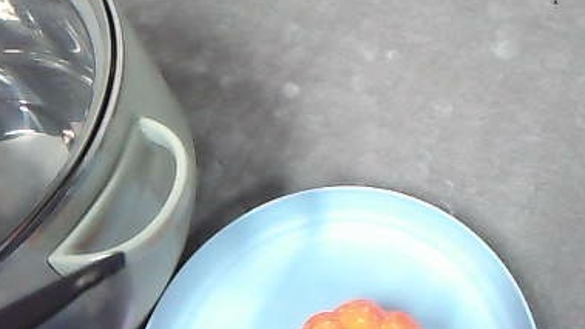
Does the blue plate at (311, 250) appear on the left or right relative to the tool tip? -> Left
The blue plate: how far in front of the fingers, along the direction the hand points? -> 22.9 cm
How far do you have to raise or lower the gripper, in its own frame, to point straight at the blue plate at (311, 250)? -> Down 13.0 cm
